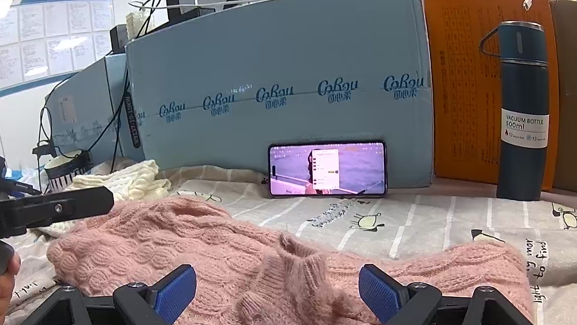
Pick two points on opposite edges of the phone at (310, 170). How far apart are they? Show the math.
Actual size ≈ 15.7 cm
Opposite edges: (269, 172), (386, 168)
Size in the image = √((386 - 269)² + (172 - 168)²) = 117 px
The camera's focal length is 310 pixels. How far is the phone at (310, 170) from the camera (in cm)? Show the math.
Depth = focal length × actual size / size in the image = 310 × 15.7 / 117 = 41.6 cm
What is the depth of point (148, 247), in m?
0.248
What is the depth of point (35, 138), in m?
1.729
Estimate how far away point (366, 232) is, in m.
0.277
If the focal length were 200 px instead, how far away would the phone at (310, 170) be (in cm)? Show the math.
Depth = focal length × actual size / size in the image = 200 × 15.7 / 117 = 26.8 cm
